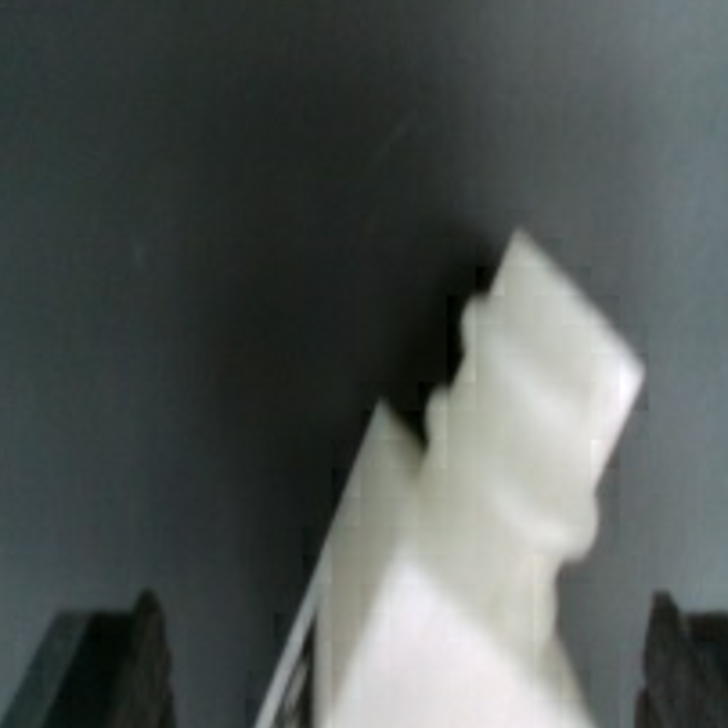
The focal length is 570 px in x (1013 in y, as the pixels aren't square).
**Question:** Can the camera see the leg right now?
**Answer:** yes

